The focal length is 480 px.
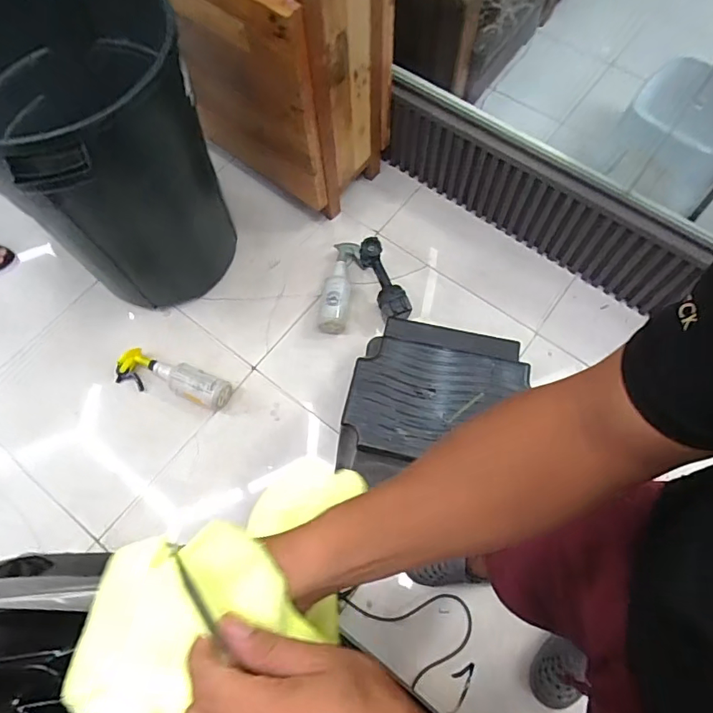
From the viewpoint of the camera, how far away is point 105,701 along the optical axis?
28.3 cm

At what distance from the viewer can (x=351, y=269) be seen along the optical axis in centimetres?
146.0

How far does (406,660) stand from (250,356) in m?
0.862

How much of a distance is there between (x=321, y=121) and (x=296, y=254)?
412 millimetres

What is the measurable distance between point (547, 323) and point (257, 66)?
1040mm

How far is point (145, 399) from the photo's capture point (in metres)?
1.357

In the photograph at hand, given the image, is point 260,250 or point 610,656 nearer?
point 610,656

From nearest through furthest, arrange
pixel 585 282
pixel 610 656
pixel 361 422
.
pixel 610 656, pixel 361 422, pixel 585 282

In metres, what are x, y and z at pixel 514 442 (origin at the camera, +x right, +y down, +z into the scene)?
(0.110, 0.059, 0.328)

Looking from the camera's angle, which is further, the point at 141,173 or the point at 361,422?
the point at 141,173

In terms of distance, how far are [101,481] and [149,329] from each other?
439 millimetres

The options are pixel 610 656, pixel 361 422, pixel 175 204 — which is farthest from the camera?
pixel 175 204

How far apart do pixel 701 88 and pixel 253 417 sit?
1.322m

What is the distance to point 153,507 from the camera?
1.270 meters

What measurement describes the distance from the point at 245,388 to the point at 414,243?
0.672m

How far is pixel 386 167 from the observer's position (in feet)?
5.146

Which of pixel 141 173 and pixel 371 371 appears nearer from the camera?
pixel 371 371

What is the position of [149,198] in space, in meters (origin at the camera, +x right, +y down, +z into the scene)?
(-0.512, -0.393, 1.214)

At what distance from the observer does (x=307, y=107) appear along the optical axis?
3.899 feet

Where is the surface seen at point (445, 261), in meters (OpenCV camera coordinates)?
(0.281, -0.296, 1.490)

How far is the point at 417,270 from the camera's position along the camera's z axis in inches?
58.37

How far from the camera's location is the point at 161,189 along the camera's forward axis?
122.3cm

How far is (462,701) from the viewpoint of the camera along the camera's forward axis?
1066 mm
